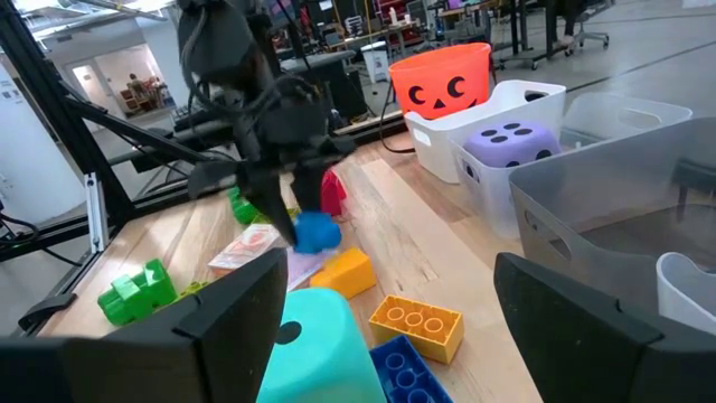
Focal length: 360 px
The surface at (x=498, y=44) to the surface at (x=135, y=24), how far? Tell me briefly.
Estimated: 4.50 m.

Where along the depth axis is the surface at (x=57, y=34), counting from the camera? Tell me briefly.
Depth: 4.20 m.

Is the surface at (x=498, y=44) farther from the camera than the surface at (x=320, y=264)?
Yes.

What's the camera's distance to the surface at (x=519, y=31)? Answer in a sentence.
I'd say 4.60 m.

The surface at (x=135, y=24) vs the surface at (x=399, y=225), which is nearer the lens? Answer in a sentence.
The surface at (x=399, y=225) is in front.

